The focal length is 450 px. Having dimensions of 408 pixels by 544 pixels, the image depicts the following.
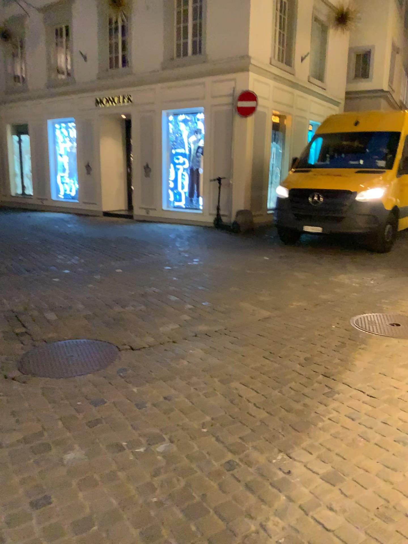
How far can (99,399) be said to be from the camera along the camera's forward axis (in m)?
2.72

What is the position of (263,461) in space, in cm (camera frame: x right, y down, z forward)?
(28, 91, 210)

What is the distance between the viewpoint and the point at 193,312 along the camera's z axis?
4395 mm

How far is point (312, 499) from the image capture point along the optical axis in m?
1.85

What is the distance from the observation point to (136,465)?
208cm

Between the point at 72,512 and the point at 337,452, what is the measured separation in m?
1.23

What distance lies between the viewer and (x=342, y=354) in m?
3.35

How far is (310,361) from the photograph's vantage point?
3.24m

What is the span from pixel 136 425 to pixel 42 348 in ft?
4.73

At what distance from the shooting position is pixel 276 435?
2.31 m

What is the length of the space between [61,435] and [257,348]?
5.44 ft

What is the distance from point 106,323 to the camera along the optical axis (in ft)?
13.4

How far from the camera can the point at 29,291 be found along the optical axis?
16.2 ft

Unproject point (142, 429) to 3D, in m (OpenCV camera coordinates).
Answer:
(-0.32, 0.86, 2.38)

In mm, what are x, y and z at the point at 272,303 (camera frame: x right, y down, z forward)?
(718, 395, 4691)

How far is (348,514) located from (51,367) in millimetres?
2205

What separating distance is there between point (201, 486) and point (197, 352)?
60.2 inches

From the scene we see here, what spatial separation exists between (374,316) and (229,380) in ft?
6.49
